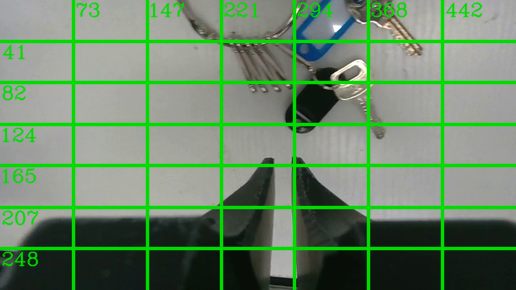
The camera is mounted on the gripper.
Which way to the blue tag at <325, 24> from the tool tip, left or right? right
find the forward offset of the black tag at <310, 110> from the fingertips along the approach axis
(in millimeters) 49 mm
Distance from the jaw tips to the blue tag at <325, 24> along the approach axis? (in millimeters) 76 mm
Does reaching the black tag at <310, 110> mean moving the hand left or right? right
